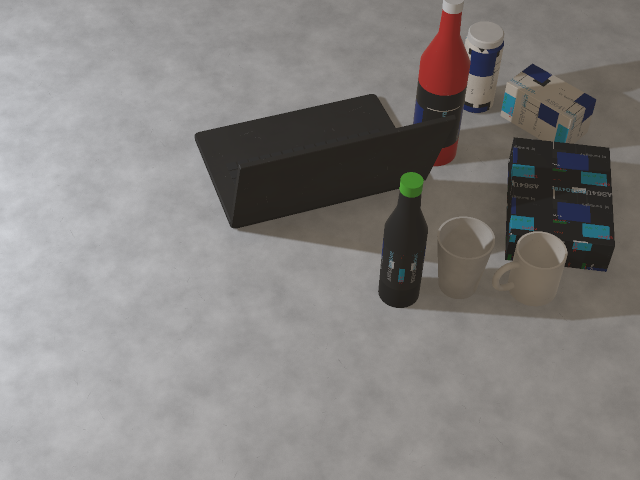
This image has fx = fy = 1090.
Tell me the distance from the viewpoint to the bottle at <404, 246>.
Answer: 1.47 m.
Camera-wise, pixel <547, 63> or the cup at <466, 244>, which is closer?
Answer: The cup at <466, 244>.
How much distance separates the camera from the box at <562, 199>?
Answer: 1.64 m.
Length of the straight line joining the box at <562, 199> and the bottle at <404, 246>?
Answer: 0.31 m.
Need depth of pixel <439, 98> from the camera.
Answer: 1.66 m.
Pixel <529, 352> from the cup at <466, 244>, distance?
Answer: 0.18 m.
I need to know: is pixel <339, 317> nearer the camera than pixel <22, 26> is? (Y/N)
Answer: Y.
How far back from the lens is pixel <388, 277>?
Answer: 1.53 m.
